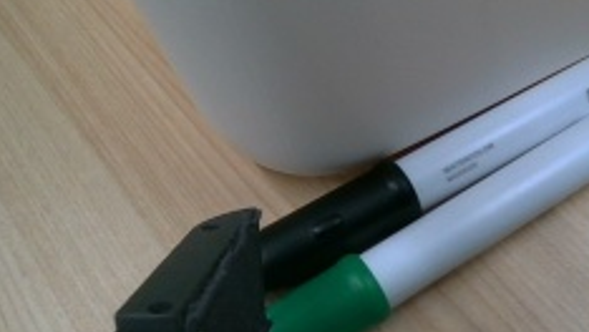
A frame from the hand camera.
Query: Need depth of the spot at pixel [544, 124] from the camera. (Unit: cm)
Result: around 13.1 cm
Query: What depth would a depth sensor at the camera report for the spot at pixel [84, 99]? (Unit: cm)
Result: around 17.7 cm
Query: Distance from camera to the spot at pixel [182, 199] minus distance to the spot at pixel [512, 61]: what is it? (Unit: cm)
Result: around 3.1 cm
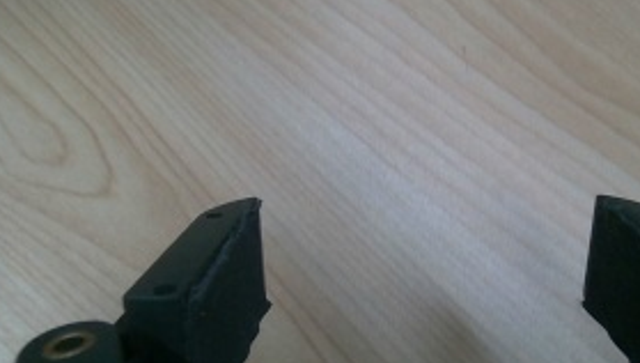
Query: Need depth of the spot at pixel [274, 86] from the camera. (Unit: cm)
Result: around 14.3 cm
Query: What depth would a depth sensor at the camera report for the spot at pixel [5, 44]? (Unit: cm)
Result: around 14.0 cm
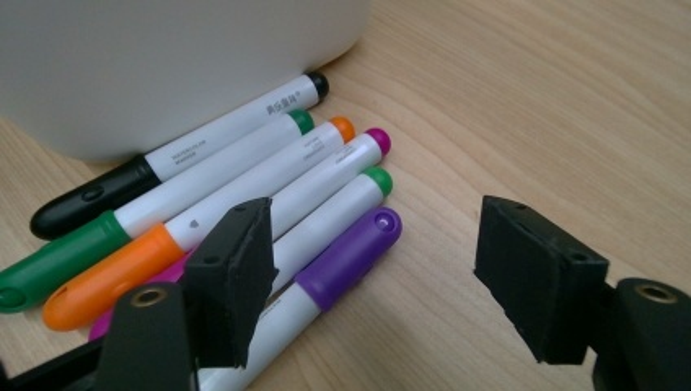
Query: Need depth of the spot at pixel [114, 274] from the camera. (Unit: cm)
Result: around 12.2 cm
Query: What depth would a depth sensor at the camera report for the spot at pixel [538, 106]? (Unit: cm)
Result: around 18.7 cm
